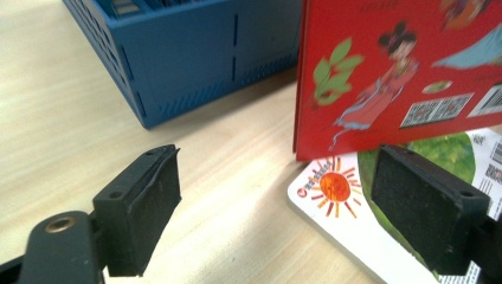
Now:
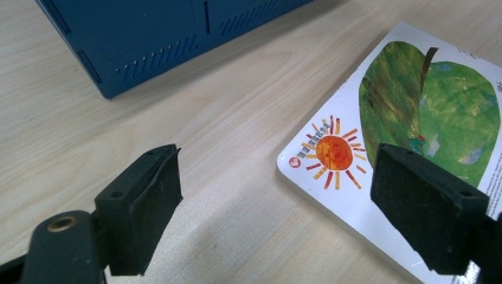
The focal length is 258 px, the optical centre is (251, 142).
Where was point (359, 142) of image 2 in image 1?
[356, 179]
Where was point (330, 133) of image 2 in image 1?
[332, 170]
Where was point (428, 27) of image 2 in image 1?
hidden
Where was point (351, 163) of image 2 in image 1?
[348, 196]
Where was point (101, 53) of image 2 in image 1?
[150, 94]
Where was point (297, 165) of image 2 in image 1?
[304, 195]
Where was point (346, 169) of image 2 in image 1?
[344, 201]
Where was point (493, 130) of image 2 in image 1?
[469, 175]
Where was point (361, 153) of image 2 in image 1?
[358, 188]
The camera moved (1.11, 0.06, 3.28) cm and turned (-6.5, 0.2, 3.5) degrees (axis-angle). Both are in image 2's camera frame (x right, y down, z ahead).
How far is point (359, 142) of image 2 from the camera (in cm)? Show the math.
Match in image 1: (356, 179)
Lens distortion: small
Corrected for the turn = (356, 179) rotated by (6.5, -0.2, -3.5) degrees = (355, 143)
Disparity in x = 355 - 359 = -4 px, too small to triangulate
Depth by eye ~ 16.0 cm
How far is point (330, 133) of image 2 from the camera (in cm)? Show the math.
Match in image 1: (332, 170)
Lens distortion: small
Corrected for the turn = (332, 170) rotated by (6.5, -0.2, -3.5) degrees = (331, 136)
Disparity in y = 136 - 133 = 3 px, too small to triangulate
Depth by eye ~ 16.3 cm
